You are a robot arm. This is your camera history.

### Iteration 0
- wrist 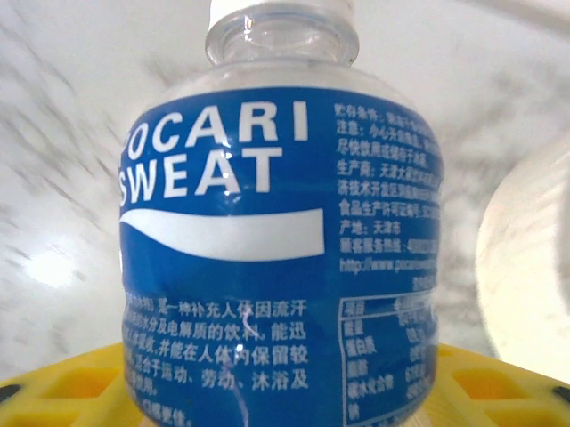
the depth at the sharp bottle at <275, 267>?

5.3 cm

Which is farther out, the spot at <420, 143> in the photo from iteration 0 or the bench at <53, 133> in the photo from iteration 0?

the bench at <53, 133> in the photo from iteration 0


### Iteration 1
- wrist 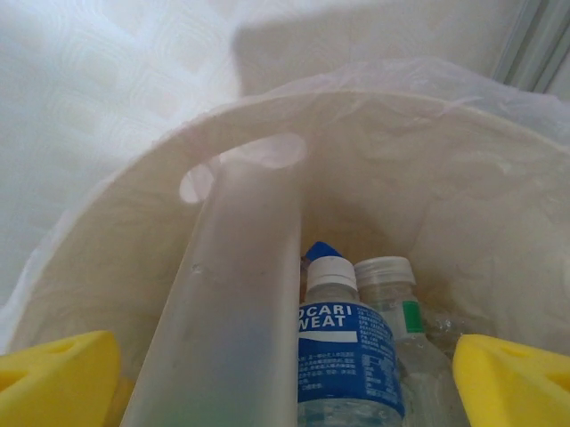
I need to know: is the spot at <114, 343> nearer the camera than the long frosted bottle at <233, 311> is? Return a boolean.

true

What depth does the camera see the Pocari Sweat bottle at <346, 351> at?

16.4 cm

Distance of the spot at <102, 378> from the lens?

8.6 cm

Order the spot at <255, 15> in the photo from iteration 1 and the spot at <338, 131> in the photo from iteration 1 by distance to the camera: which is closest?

the spot at <338, 131> in the photo from iteration 1

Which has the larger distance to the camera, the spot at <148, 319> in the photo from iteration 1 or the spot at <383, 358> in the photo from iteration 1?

the spot at <148, 319> in the photo from iteration 1

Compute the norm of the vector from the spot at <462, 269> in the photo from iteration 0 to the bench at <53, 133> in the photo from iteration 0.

27.8 cm

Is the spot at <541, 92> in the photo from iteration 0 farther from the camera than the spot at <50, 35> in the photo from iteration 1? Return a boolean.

true

